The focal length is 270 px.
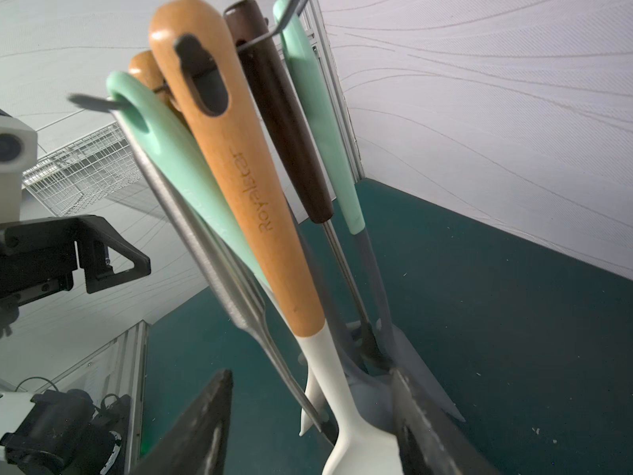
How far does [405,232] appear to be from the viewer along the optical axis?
0.61 m

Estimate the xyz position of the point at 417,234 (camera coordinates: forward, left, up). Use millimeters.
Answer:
(593, -221, 7)

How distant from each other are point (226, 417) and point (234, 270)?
6.8cm

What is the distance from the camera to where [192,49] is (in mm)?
73

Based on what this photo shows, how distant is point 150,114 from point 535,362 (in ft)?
1.51

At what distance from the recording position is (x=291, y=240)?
110mm

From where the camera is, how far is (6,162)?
17.0cm

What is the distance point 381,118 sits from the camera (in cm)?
65.3

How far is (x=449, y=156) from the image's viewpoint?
545mm

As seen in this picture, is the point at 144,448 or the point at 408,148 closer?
the point at 144,448

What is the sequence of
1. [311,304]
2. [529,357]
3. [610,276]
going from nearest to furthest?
1. [311,304]
2. [529,357]
3. [610,276]

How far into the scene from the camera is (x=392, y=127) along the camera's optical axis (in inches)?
25.14

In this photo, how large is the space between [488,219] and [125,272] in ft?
1.98

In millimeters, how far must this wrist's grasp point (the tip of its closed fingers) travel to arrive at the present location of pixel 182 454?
46

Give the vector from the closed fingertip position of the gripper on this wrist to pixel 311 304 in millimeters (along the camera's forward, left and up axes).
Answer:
(29, 0, 19)

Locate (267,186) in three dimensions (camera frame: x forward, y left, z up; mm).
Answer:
(96, 18, 17)

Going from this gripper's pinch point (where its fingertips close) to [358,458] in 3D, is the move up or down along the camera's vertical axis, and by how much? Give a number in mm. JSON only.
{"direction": "down", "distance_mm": 106}

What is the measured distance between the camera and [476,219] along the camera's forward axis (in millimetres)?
568

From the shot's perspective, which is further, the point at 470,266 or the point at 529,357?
the point at 470,266

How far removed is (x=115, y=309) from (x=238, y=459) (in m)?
0.49

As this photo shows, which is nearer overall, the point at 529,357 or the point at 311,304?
the point at 311,304

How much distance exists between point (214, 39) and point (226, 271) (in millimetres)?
97

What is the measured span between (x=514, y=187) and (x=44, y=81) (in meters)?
0.85

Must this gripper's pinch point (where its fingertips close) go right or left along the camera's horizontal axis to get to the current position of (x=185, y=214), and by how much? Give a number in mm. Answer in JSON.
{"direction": "left", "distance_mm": 57}

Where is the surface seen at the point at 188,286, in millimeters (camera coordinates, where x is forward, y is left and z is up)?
(710, 345, -122)

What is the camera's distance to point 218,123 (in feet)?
0.27

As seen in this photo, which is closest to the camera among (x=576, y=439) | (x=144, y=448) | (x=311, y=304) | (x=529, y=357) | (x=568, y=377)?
(x=311, y=304)
